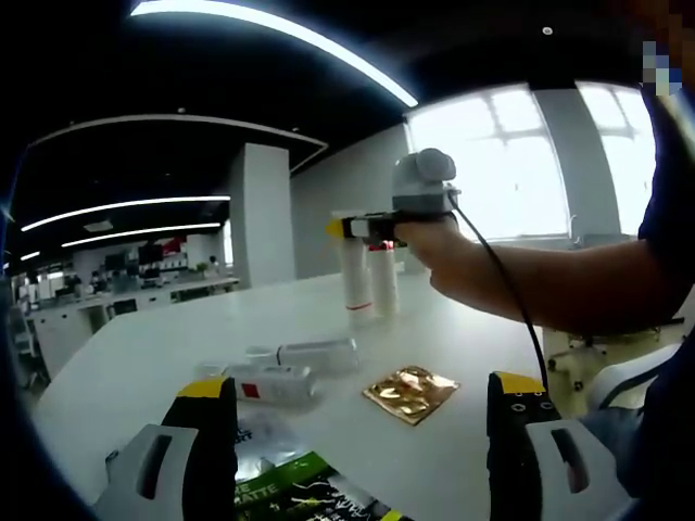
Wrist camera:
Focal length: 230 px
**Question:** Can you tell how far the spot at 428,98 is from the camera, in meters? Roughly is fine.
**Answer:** It's about 2.14 m away.

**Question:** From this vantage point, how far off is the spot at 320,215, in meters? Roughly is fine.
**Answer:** I'd say 3.45 m.

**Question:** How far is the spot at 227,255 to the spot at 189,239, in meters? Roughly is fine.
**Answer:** It's about 1.05 m.

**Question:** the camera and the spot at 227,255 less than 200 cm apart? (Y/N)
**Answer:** N

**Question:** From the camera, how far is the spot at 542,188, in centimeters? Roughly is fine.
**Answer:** 163 cm.

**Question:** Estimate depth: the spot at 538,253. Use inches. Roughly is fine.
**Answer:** 6 in or so.

